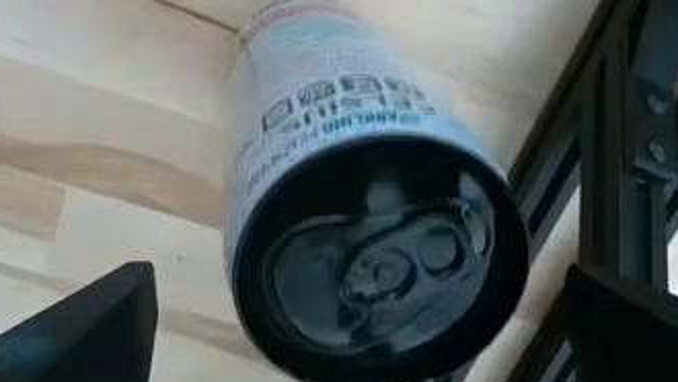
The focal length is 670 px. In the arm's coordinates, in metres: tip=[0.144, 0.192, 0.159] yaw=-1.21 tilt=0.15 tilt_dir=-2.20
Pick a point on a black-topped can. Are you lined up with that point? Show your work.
Black-topped can: at (374, 239)
Going straight down, the gripper lands at: (367, 256)
Gap right in the image ≈ 0.001 m
Gap up in the image ≈ 0.004 m
Image right, in the arm's axes = (cos(yaw), sin(yaw)) = (cos(-1.21), sin(-1.21)) = (0.353, -0.936)
Image up, in the arm's axes = (-sin(yaw), cos(yaw)) = (0.936, 0.353)
Move = gap right × image right + gap up × image up = 0.001 × (0.353, -0.936) + 0.004 × (0.936, 0.353) = (0.004, 0.000) m
New position = tip + move = (0.144, 0.192) + (0.004, 0.000) = (0.148, 0.192) m
Distance to move = √(0.004² + 0.000²) = 0.004 m
Lined up (within 0.02 m)? 0.004 < 0.02, so yes
